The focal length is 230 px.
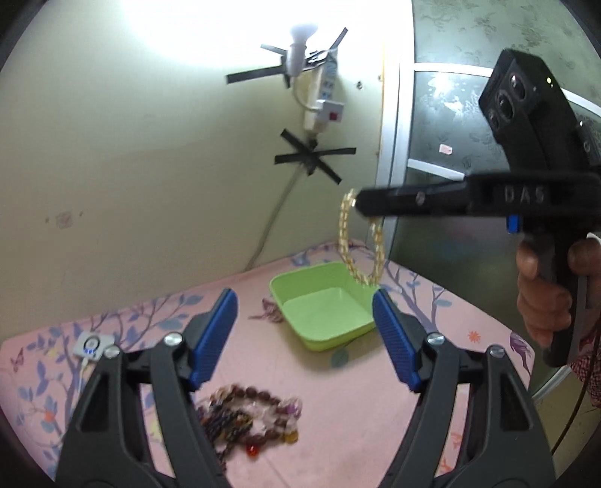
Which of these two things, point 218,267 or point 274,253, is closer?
point 218,267

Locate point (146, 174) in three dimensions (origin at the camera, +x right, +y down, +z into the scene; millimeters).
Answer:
(-253, -104, 303)

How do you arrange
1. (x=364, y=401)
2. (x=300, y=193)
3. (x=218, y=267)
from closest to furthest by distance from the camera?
(x=364, y=401) < (x=218, y=267) < (x=300, y=193)

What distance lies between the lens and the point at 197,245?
16.16 inches

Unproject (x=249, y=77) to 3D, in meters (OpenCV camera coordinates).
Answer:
(-0.096, -0.289, 0.335)

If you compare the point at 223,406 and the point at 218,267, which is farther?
the point at 218,267

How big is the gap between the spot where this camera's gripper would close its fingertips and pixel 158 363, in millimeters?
88

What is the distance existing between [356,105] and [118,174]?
54.1 centimetres

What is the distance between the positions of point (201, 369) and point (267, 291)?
403 millimetres

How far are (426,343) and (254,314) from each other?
36.9 cm

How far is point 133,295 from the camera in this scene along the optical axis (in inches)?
13.99

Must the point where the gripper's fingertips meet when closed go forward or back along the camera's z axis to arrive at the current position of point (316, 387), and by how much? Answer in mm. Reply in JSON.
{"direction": "forward", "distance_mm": 137}

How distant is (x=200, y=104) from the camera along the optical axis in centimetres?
31.0

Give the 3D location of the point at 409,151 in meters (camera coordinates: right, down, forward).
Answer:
(0.288, -0.236, 0.552)

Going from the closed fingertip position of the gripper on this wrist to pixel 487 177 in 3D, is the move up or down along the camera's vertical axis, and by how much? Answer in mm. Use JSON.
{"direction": "up", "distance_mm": 62}

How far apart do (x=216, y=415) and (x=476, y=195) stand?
316 mm

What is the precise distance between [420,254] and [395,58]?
57.4 cm

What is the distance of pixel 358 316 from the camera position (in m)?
0.395

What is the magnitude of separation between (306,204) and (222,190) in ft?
0.672

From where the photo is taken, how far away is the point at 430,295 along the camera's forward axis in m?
0.445

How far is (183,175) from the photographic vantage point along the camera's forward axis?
344mm

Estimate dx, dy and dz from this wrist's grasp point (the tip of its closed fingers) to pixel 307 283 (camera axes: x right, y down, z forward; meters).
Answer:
(0.009, 0.052, 0.319)

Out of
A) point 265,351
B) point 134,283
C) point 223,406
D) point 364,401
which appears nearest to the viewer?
point 223,406

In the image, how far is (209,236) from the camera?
419 mm

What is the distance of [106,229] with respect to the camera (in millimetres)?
285

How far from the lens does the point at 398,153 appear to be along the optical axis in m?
0.571
